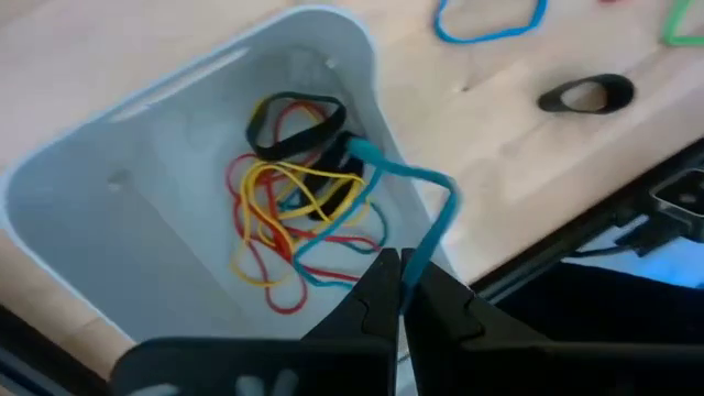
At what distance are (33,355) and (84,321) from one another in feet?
0.089

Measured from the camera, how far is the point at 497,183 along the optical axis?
0.839 ft

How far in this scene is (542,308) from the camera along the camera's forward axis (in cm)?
31.0

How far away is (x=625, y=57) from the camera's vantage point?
246 millimetres

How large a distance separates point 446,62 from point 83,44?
190mm

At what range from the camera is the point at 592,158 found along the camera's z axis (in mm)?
270

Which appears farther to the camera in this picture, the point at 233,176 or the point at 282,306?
the point at 282,306

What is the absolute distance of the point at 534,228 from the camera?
0.280m

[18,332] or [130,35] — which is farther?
[18,332]

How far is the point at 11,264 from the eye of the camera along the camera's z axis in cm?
19.2

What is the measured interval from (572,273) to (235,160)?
0.284 metres

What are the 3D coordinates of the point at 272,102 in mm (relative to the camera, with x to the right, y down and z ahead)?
(-46, -55, 196)

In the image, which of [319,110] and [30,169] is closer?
[30,169]

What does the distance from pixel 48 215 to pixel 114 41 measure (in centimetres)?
9.2

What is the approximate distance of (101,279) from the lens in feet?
0.452

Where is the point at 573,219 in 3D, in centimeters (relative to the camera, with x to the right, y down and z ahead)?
(17.9, 1.4, 29.0)

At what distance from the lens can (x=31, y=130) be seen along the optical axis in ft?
0.569
